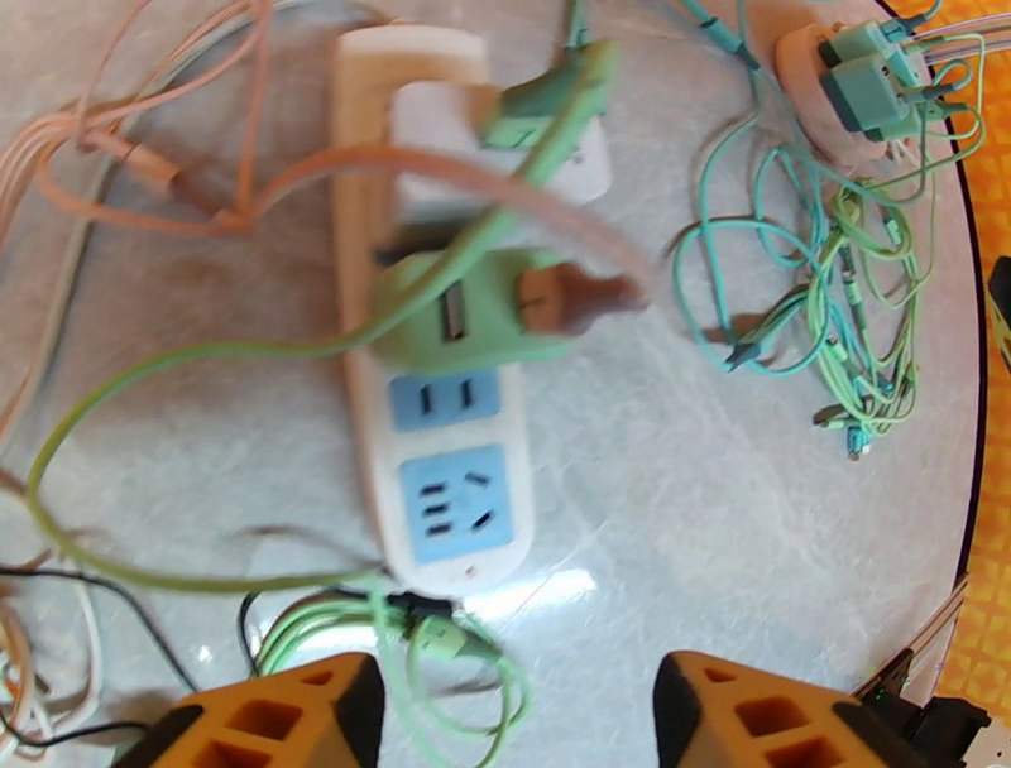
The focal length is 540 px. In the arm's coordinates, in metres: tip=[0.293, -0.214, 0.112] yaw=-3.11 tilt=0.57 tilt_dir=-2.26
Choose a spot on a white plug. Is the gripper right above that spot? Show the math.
White plug: pixel (427, 120)
Where the gripper would land: (422, 548)
Error right in the image ≈ -0.013 m
Error up in the image ≈ 0.106 m
Image right, in the arm's axes = (cos(yaw), sin(yaw)) = (cos(-3.11), sin(-3.11)) = (-1.000, -0.032)
Image up, in the arm's axes = (-sin(yaw), cos(yaw)) = (0.032, -1.000)
Move = error right × image right + error up × image up = -0.013 × (-1.000, -0.032) + 0.106 × (0.032, -1.000) = (0.016, -0.106) m
New position = tip + move = (0.293, -0.214) + (0.016, -0.106) = (0.309, -0.320) m
Length of the move = √(0.016² + (-0.106)²) = 0.107 m
Lined up (within 0.02 m)? 0.107 ≥ 0.02, so no
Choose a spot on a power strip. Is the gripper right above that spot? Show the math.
Power strip: pixel (455, 513)
Where the gripper would land: (422, 548)
Error right in the image ≈ 0.010 m
Error up in the image ≈ 0.011 m
Image right, in the arm's axes = (cos(yaw), sin(yaw)) = (cos(-3.11), sin(-3.11)) = (-1.000, -0.032)
Image up, in the arm's axes = (-sin(yaw), cos(yaw)) = (0.032, -1.000)
Move = error right × image right + error up × image up = 0.010 × (-1.000, -0.032) + 0.011 × (0.032, -1.000) = (-0.010, -0.011) m
New position = tip + move = (0.293, -0.214) + (-0.010, -0.011) = (0.283, -0.225) m
Length of the move = √((-0.010)² + (-0.011)²) = 0.015 m
Lined up (within 0.02 m)? 0.015 < 0.02, so yes
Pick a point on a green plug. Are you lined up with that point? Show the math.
Green plug: pixel (461, 311)
Where the gripper would land: (422, 548)
Error right in the image ≈ -0.001 m
Error up in the image ≈ 0.067 m
Image right, in the arm's axes = (cos(yaw), sin(yaw)) = (cos(-3.11), sin(-3.11)) = (-1.000, -0.032)
Image up, in the arm's axes = (-sin(yaw), cos(yaw)) = (0.032, -1.000)
Move = error right × image right + error up × image up = -0.001 × (-1.000, -0.032) + 0.067 × (0.032, -1.000) = (0.003, -0.067) m
New position = tip + move = (0.293, -0.214) + (0.003, -0.067) = (0.296, -0.281) m
Length of the move = √(0.003² + (-0.067)²) = 0.067 m
Lined up (within 0.02 m)? 0.067 ≥ 0.02, so no
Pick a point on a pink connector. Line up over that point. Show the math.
Pink connector: pixel (575, 293)
Where the gripper would land: (422, 548)
Error right in the image ≈ 0.014 m
Error up in the image ≈ 0.069 m
Image right, in the arm's axes = (cos(yaw), sin(yaw)) = (cos(-3.11), sin(-3.11)) = (-1.000, -0.032)
Image up, in the arm's axes = (-sin(yaw), cos(yaw)) = (0.032, -1.000)
Move = error right × image right + error up × image up = 0.014 × (-1.000, -0.032) + 0.069 × (0.032, -1.000) = (-0.012, -0.069) m
New position = tip + move = (0.293, -0.214) + (-0.012, -0.069) = (0.281, -0.283) m
Length of the move = √((-0.012)² + (-0.069)²) = 0.070 m
Lined up before the move (within 0.02 m)? 0.070 ≥ 0.02, so no
